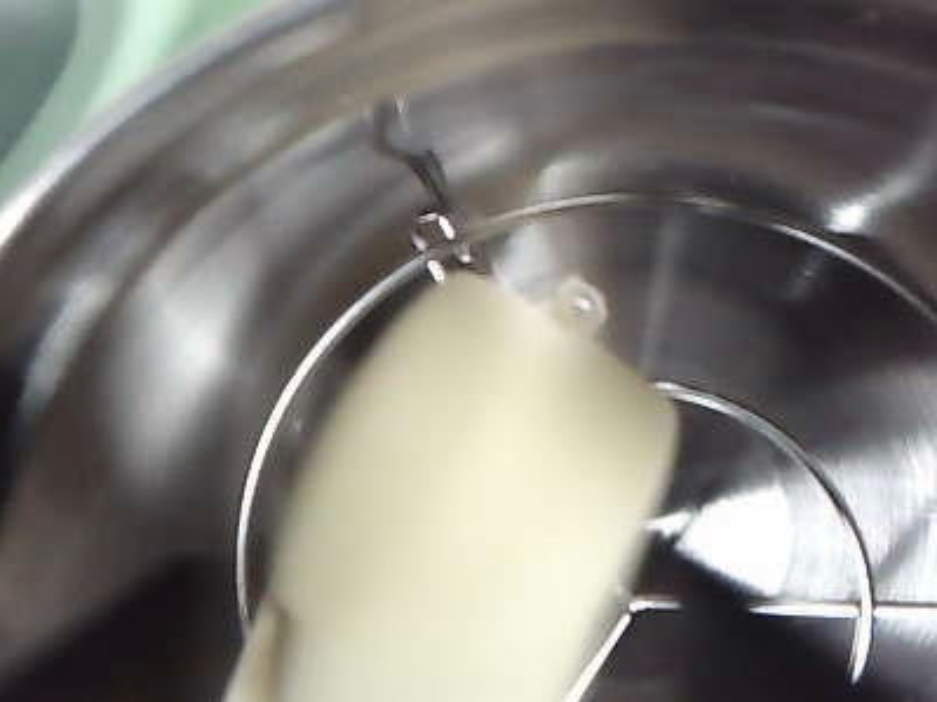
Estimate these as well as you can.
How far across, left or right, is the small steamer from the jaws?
29 millimeters right
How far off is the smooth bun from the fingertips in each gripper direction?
1 millimeter right; 12 millimeters up; 16 millimeters back
